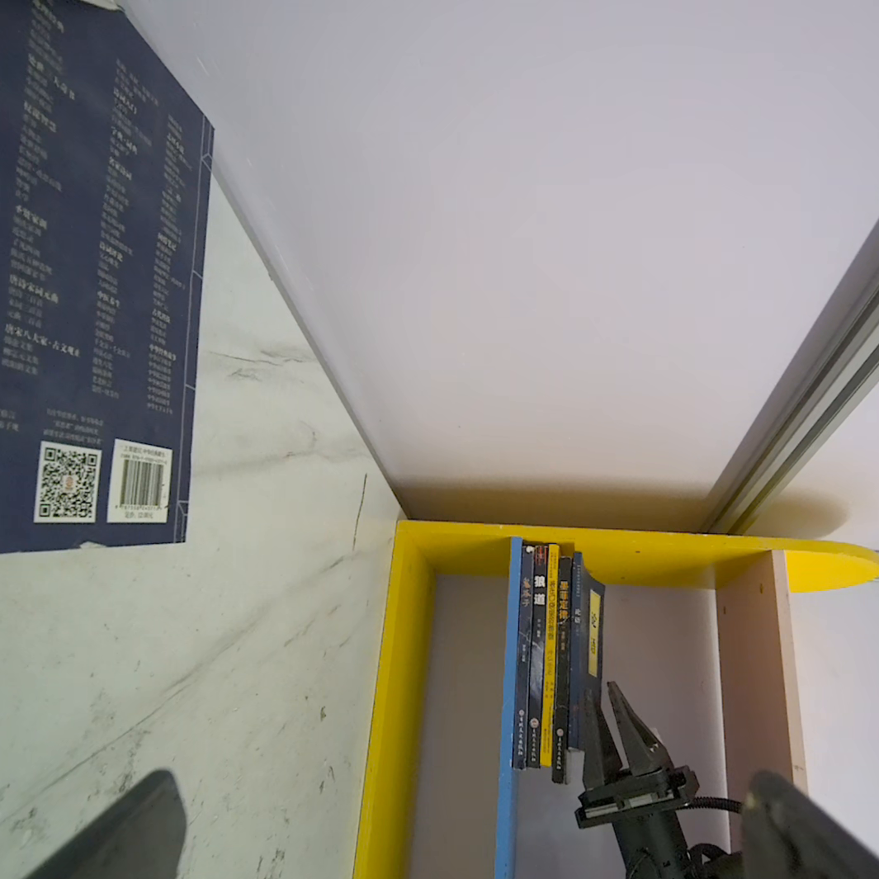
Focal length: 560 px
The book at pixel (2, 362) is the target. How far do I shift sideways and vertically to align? 14.1 cm left, 4.3 cm up
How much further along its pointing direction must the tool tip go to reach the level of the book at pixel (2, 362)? approximately 10.9 cm
